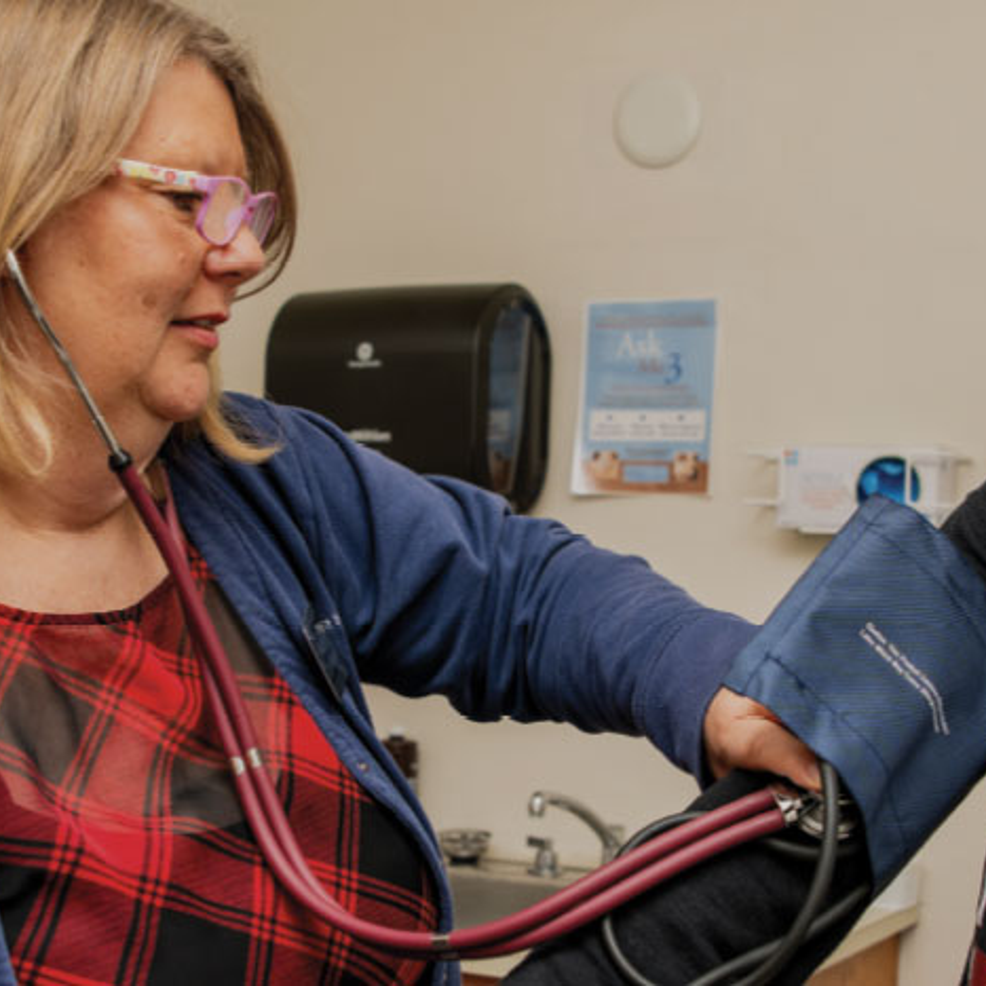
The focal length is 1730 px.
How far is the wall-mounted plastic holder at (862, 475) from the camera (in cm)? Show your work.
Opposite edges: (773, 495), (958, 495)
Real size ~ 23.2 cm
Size in pixels = 958 - 773 = 185 px
Depth = focal length * real size / size in pixels = 1730 * 23.2 / 185 = 217.0 cm
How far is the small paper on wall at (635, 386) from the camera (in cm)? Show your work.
Opposite edges: (643, 301), (643, 494)
Real size ~ 26.1 cm
Size in pixels = 494 - 301 = 193 px
Depth = focal length * real size / size in pixels = 1730 * 26.1 / 193 = 234.0 cm
